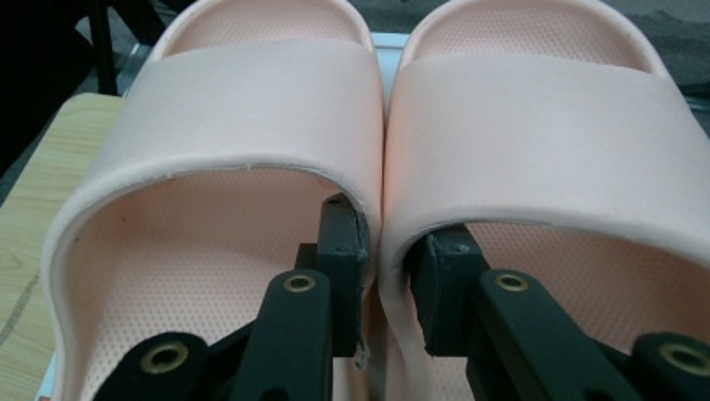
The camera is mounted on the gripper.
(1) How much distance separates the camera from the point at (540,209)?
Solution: Judging by eye, the point at (540,209) is 2.9 inches from the camera.
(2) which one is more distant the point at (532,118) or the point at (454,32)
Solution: Of the point at (532,118) and the point at (454,32), the one sitting further away is the point at (454,32).
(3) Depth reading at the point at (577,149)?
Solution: In camera coordinates, the point at (577,149) has a depth of 3.3 inches.
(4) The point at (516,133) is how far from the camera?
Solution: Seen from the camera, the point at (516,133) lies at a depth of 3.4 inches.
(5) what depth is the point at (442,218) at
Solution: Judging by eye, the point at (442,218) is 3.2 inches from the camera.
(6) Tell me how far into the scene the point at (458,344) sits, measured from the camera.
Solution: The depth of the point at (458,344) is 3.0 inches.
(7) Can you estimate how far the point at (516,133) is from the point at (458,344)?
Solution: The straight-line distance between the point at (458,344) and the point at (516,133) is 1.9 inches.
